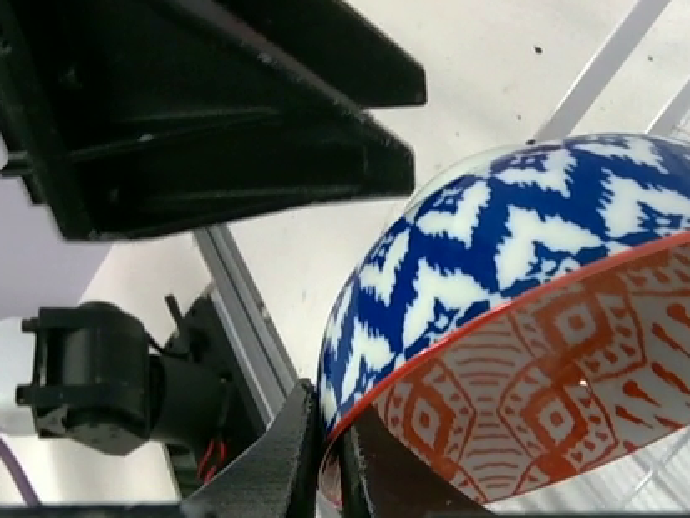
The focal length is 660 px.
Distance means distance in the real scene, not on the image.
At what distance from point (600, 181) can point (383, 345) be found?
0.043 meters

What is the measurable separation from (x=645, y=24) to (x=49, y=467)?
71.3 centimetres

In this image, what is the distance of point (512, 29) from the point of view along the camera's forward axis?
0.410 m

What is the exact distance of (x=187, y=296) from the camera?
1.948ft

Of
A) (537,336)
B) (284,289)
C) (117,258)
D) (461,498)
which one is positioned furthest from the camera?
(117,258)

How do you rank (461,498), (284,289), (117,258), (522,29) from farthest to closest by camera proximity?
1. (117,258)
2. (284,289)
3. (522,29)
4. (461,498)

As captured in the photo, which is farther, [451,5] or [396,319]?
[451,5]

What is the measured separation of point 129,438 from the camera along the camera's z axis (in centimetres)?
42.2

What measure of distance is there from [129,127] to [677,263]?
0.136 metres

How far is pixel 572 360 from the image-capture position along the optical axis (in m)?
0.180

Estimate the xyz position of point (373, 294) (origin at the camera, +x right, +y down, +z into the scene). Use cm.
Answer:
(0.5, 0.7, 11.8)

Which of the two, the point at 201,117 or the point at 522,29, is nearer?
the point at 201,117

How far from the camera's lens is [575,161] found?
10.9cm

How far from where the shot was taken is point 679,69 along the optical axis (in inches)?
12.67

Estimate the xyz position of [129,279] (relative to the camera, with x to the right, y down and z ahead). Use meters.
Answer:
(-0.227, 0.022, 0.690)

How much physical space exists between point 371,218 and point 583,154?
0.340 m

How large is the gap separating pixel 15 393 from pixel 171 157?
0.286 metres

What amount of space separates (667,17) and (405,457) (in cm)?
32.1

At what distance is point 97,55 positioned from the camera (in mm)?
145

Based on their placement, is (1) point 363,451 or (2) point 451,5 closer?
(1) point 363,451

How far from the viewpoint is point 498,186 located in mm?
111

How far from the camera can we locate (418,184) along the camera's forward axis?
0.426 meters

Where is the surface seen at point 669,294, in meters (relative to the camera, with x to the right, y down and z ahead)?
(0.082, 0.009, 0.166)
